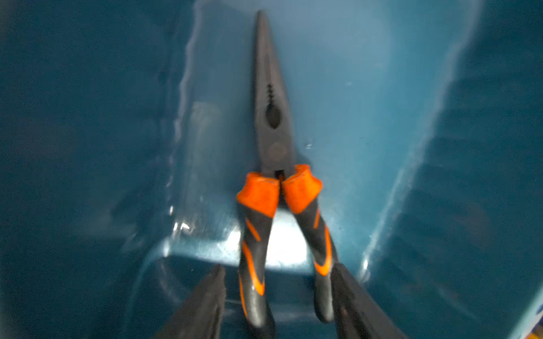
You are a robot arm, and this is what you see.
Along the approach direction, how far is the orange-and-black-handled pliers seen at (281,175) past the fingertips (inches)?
1.0
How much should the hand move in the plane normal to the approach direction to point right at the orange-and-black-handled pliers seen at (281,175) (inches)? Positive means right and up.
[0.2, 1.6]
